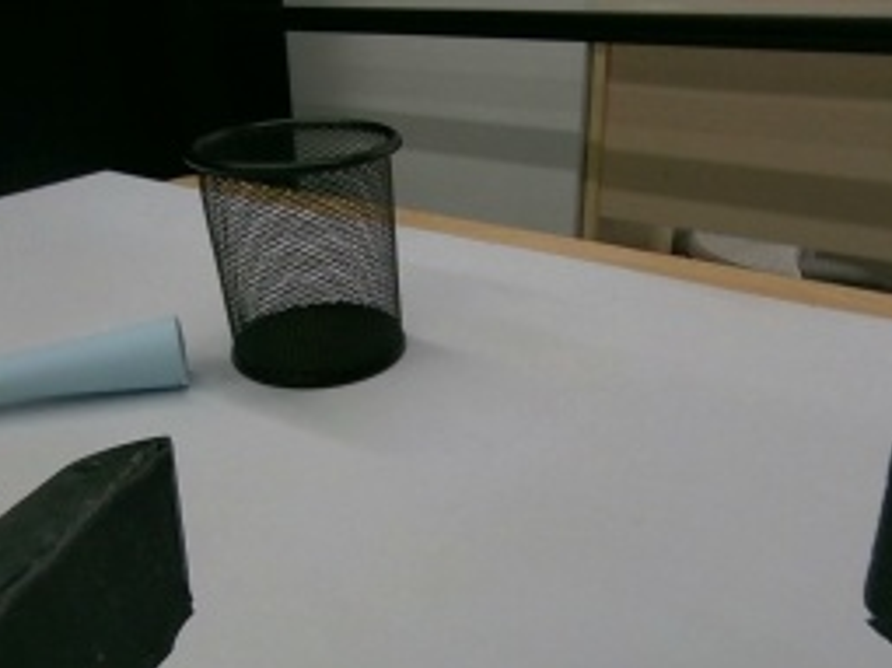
1. What is the longest measurement of the cup at x=295, y=173, in mm? Just the number.
124
2. For a 47 mm opening, is the cup at x=295, y=173 narrow enough?
no
